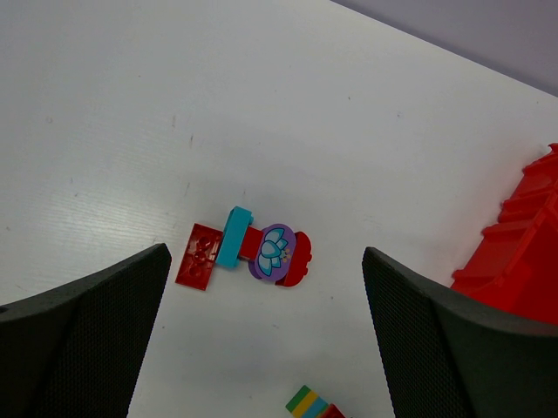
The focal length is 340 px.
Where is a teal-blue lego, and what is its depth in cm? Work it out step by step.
Location: (241, 218)
Opposite edges: (224, 266), (244, 209)
Span in the image = √((244 − 224)² + (266 − 209)²) = 60 px
Actual span ≈ 6.3 cm
Depth = focal length × actual span / span in the image = 340 × 6.3 / 60 = 35.7 cm
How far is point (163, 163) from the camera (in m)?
0.378
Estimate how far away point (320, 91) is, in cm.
45.8
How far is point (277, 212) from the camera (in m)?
0.409
